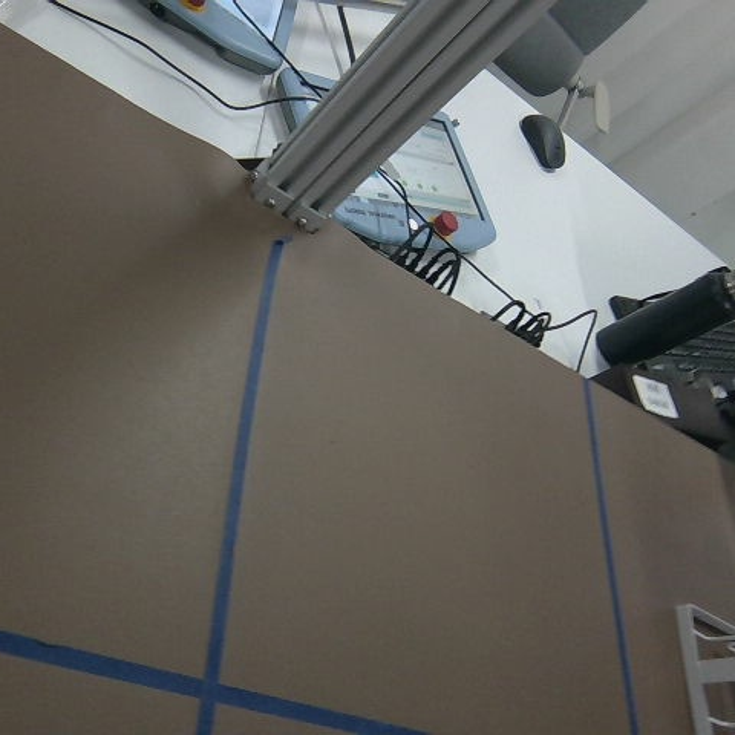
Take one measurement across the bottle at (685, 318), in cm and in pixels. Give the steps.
Actual size ≈ 6.6 cm
Edge pixels: (672, 291), (694, 335)
Size in the image = sqrt((694 - 672)^2 + (335 - 291)^2) = 49 px
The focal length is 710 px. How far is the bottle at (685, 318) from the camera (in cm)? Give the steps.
Depth = focal length * actual size / size in the image = 710 * 6.6 / 49 = 95.6 cm
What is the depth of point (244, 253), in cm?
55.7
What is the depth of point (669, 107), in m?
2.254
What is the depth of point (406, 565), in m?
0.521
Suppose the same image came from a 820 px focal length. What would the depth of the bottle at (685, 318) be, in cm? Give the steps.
Depth = focal length * actual size / size in the image = 820 * 6.6 / 49 = 110.4 cm
